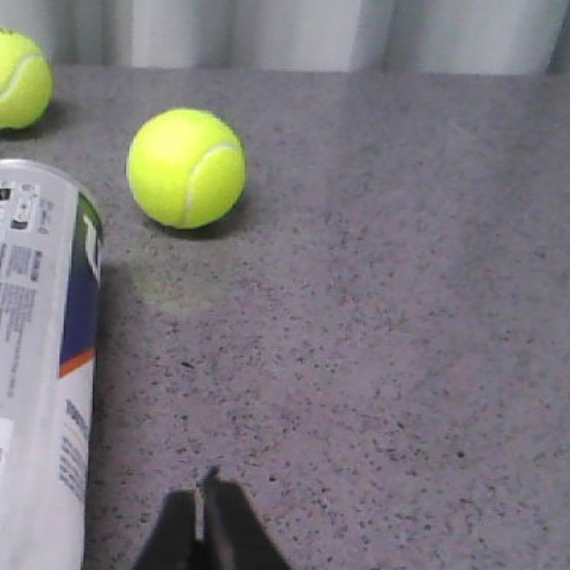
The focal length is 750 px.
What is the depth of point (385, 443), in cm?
32.9
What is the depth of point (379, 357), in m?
0.370
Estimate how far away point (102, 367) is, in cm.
35.2
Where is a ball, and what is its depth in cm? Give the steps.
Position in the image: (184, 166)
Edges: (186, 110), (186, 228)
Size in the image = 228 − 110 = 118 px
Actual size ≈ 6.4 cm
Distance = focal length × actual size ÷ size in the image = 750 × 6.4 ÷ 118 = 40.7 cm
